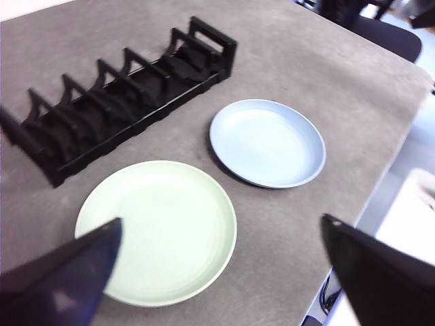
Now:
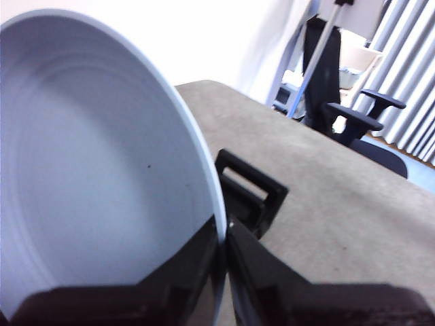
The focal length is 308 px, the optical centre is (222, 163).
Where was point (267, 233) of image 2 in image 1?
[226, 80]
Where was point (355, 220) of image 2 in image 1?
[306, 73]
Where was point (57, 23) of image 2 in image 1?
out of view
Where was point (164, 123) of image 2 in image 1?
out of view
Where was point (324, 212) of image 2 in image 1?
[280, 68]
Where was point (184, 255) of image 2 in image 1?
on the gripper
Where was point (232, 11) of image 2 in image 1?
out of view
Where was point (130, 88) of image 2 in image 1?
out of view
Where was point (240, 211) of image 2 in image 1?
[202, 60]
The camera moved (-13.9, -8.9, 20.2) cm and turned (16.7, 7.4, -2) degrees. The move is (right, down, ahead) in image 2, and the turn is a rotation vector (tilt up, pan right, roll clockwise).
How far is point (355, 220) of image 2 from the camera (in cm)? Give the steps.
Same point in image 1: (306, 73)
Lens distortion: small
Without the rotation = (306, 73) rotated by (-16.7, -7.4, 2) degrees = (263, 168)
Shift in x = 263 - 355 = -92 px
Pixels from centre = 263 - 222 = 41 px
Depth = (focal length * move right - pixels from centre * move ahead) / shift = (308 * (-13.9) - 41 * 20.2) / (-92) = (-4281.2 - 828.2) / (-92) = -5109.4 / (-92) = 55.5 cm
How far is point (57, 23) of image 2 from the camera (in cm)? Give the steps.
Same point in image 1: out of view, so can't triangulate
Estimated depth: about 14.0 cm
